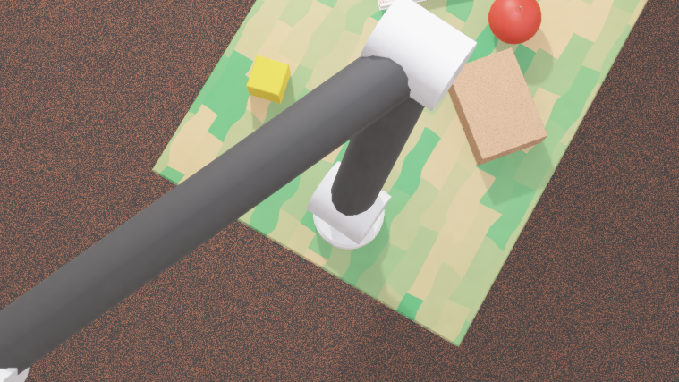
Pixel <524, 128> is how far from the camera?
1.39 m

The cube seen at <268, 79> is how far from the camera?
1.40 m

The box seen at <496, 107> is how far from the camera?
1.39 m

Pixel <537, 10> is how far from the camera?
1.41 m

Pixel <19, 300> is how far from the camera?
0.91 m

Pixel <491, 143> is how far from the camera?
1.39 m

